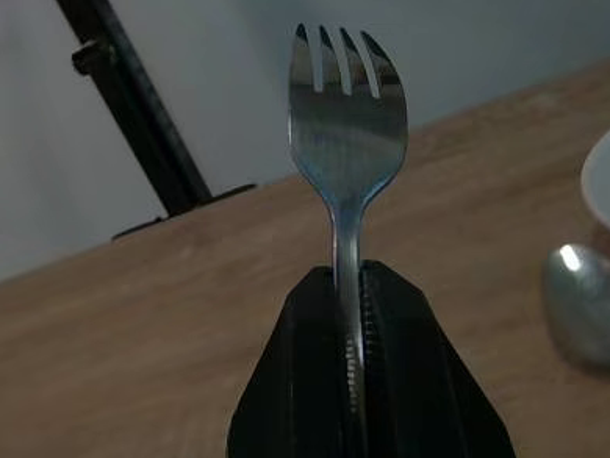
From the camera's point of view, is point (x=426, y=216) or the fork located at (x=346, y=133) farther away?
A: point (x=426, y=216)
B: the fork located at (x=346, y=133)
A: point (x=426, y=216)
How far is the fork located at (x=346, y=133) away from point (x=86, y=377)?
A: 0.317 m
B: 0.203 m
A: 0.317 m
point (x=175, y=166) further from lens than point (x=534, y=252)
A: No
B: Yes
B: Yes
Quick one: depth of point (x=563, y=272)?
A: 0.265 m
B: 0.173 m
A: 0.265 m
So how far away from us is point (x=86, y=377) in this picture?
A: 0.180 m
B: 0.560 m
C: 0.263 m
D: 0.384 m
D: 0.384 m
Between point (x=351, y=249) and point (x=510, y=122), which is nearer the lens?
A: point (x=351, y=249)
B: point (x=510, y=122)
A: point (x=351, y=249)
